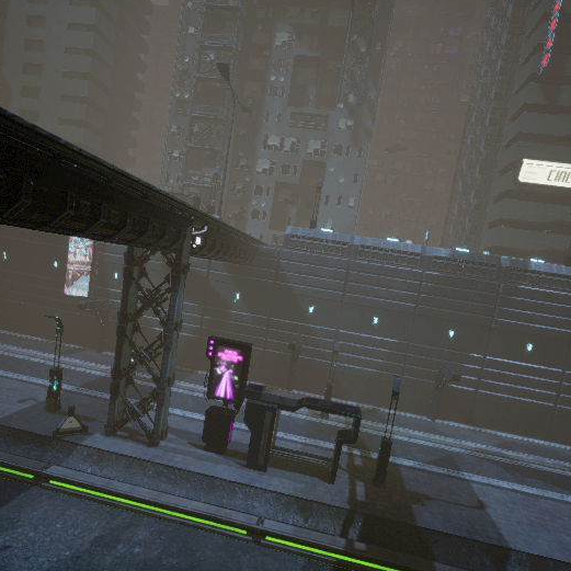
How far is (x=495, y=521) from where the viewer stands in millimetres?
15767

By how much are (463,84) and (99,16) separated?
191 ft

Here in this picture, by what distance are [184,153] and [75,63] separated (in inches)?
831

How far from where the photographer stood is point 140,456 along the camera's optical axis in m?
16.8

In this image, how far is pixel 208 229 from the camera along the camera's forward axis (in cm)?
1893

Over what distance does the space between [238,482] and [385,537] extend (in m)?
6.91

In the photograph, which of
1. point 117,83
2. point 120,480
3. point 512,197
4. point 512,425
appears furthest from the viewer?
point 117,83

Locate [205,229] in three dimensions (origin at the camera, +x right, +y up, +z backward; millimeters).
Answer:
(-4169, 2848, -18690)

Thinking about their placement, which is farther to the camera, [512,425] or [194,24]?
[194,24]

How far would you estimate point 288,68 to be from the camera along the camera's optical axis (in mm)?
44434

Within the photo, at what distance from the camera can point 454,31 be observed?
64834 millimetres

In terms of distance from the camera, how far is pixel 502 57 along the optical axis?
42.1 m

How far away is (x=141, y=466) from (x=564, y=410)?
3089 centimetres

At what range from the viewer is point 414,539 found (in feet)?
47.2

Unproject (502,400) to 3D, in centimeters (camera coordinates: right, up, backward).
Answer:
(1760, -940, -2752)

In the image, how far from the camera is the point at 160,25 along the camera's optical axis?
262 feet

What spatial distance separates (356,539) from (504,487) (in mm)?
10521

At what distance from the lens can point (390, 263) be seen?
29841mm

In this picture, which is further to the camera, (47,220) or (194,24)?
(194,24)

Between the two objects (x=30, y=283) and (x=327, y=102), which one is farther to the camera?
(x=327, y=102)

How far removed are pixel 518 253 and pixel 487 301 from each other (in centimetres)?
1604

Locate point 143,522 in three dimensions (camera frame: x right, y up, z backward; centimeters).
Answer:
(-589, -984, -1400)

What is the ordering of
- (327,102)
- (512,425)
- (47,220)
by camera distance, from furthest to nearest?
(327,102)
(512,425)
(47,220)
